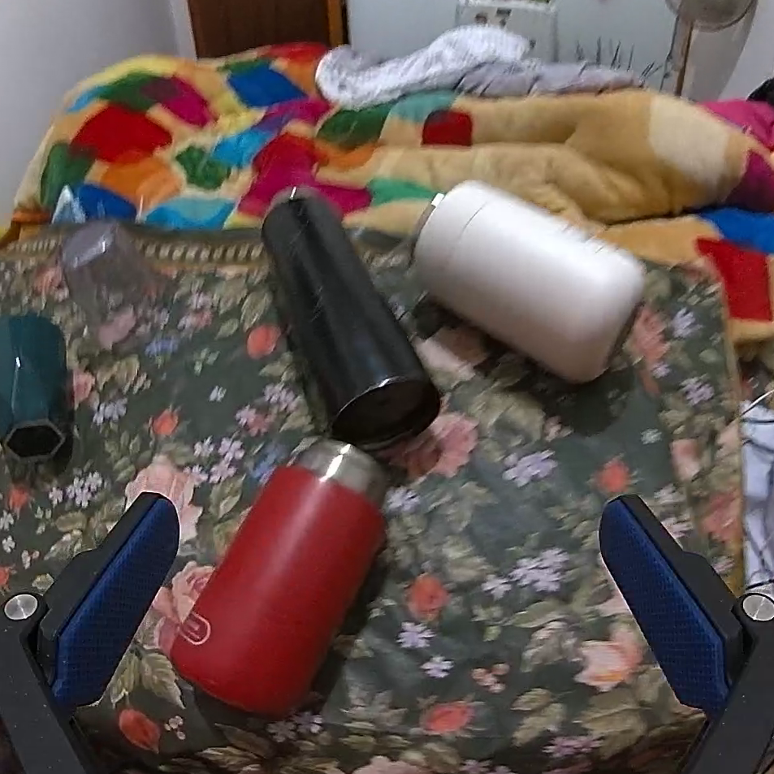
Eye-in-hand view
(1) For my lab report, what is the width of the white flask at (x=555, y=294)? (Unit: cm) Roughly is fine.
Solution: roughly 8 cm
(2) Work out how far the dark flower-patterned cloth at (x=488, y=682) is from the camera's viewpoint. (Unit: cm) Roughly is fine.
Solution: roughly 19 cm
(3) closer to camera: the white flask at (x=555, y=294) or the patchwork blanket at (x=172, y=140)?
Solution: the white flask
